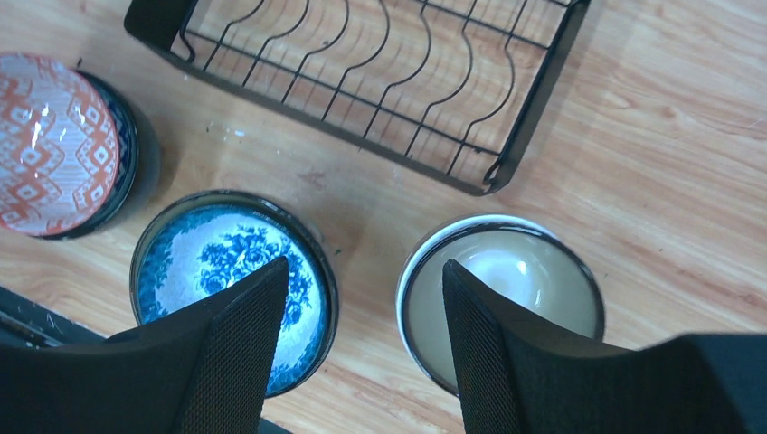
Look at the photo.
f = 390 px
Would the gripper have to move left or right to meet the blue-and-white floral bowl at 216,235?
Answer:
left
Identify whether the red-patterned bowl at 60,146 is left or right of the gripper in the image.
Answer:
left
